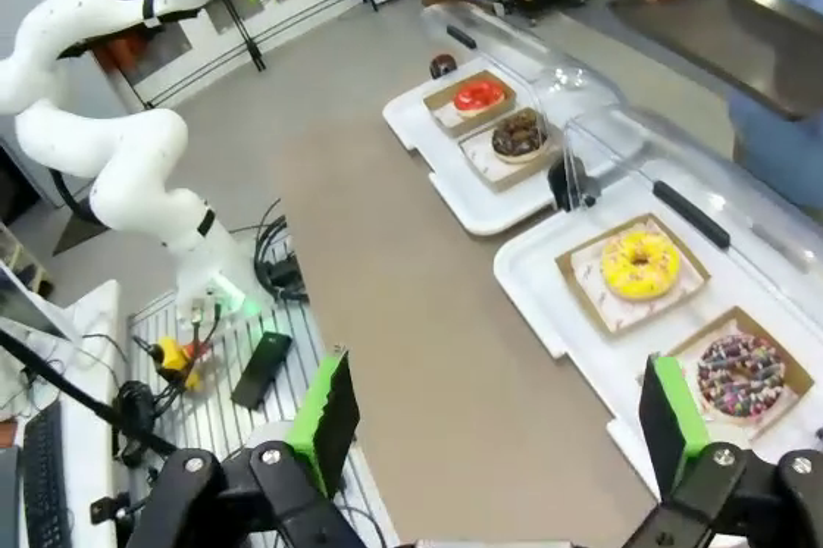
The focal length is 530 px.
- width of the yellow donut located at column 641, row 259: 3.6in
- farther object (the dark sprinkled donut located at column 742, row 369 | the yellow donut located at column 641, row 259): the yellow donut
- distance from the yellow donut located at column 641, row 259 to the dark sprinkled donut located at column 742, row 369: 7.7in
